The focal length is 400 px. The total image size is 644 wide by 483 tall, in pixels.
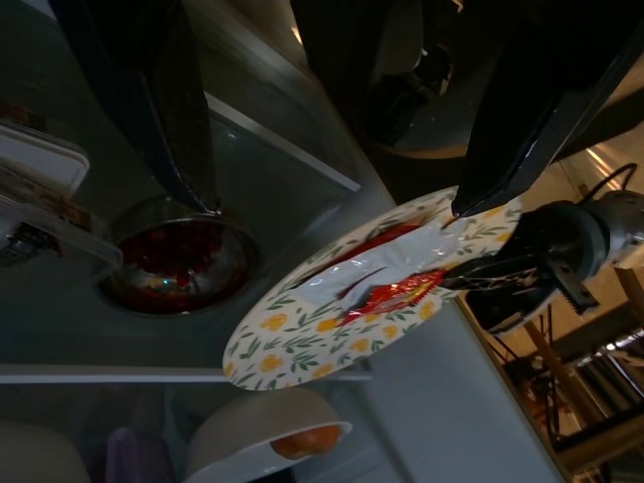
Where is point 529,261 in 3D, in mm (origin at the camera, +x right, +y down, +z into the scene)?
(144, 9, 273)

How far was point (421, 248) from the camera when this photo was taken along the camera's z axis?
220 mm

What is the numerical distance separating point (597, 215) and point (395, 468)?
13.06 inches

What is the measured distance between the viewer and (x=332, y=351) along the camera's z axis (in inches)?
11.93

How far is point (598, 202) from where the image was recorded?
0.300 metres

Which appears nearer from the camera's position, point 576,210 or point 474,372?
point 576,210

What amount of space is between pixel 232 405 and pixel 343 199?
31.6 centimetres

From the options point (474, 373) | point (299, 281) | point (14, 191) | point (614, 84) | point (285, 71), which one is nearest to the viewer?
point (614, 84)

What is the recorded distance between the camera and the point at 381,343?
0.328m

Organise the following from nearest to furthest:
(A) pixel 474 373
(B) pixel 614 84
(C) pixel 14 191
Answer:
(B) pixel 614 84
(C) pixel 14 191
(A) pixel 474 373

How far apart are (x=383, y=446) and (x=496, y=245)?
0.304m

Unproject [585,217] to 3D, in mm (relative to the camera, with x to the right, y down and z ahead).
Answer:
(189, -22, 282)

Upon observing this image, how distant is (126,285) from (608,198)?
466 millimetres

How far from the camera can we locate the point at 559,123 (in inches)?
2.80

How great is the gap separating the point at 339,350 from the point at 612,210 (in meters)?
0.227

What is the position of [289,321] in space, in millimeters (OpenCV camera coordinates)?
(-20, 44, 237)

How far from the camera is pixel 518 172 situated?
0.265 ft

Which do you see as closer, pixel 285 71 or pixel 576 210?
pixel 576 210

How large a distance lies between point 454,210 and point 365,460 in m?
0.440

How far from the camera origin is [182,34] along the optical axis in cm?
7.1

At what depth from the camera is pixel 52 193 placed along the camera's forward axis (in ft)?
1.025

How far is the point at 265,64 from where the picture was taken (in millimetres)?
545
